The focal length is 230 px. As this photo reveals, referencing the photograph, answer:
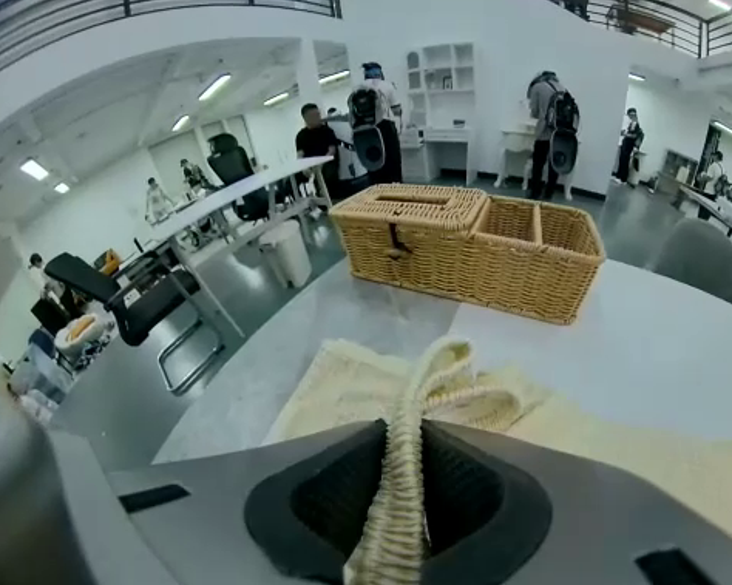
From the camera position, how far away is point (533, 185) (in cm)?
223.9

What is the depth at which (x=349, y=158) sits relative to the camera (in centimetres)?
286.1

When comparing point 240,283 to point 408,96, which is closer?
point 240,283

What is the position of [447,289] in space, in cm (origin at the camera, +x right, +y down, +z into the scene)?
(9.6, -0.4, 26.7)

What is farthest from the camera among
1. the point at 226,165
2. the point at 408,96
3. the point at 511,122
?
the point at 408,96

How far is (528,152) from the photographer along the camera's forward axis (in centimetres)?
228.9

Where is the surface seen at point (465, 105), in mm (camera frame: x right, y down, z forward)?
(1234, -2563, 2505)

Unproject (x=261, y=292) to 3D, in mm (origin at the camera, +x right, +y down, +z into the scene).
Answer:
(-818, -6, 1796)

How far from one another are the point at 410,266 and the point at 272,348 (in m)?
0.193

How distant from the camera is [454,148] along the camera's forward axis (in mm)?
3114

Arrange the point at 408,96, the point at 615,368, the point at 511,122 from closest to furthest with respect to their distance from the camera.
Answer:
the point at 615,368 < the point at 511,122 < the point at 408,96

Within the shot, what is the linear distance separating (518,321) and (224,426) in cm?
33.2

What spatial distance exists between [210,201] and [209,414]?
1.459m

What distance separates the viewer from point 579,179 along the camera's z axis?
220.1 cm

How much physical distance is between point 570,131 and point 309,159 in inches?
96.51

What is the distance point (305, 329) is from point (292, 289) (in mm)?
1505

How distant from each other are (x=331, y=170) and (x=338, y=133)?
480 millimetres

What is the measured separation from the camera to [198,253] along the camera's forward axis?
3679 mm

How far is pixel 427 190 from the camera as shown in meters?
0.301

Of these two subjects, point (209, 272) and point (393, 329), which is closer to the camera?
point (393, 329)

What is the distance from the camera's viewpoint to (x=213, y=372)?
128.9 cm

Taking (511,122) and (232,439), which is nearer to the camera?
(232,439)

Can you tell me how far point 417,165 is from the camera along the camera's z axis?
10.119 feet
